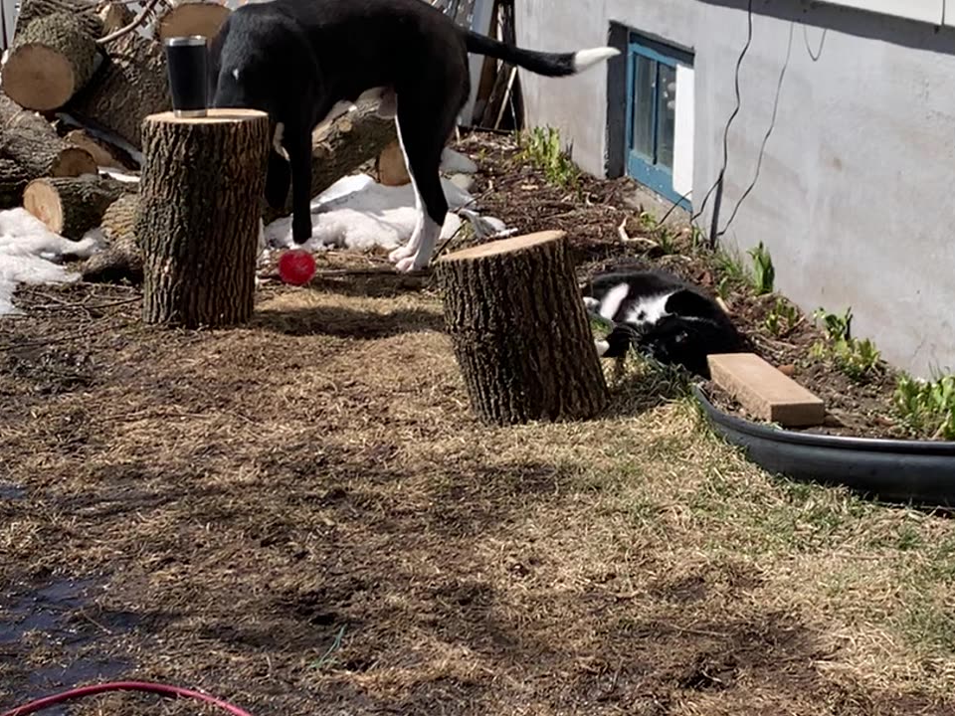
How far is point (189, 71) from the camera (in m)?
6.516
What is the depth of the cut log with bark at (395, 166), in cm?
924.2
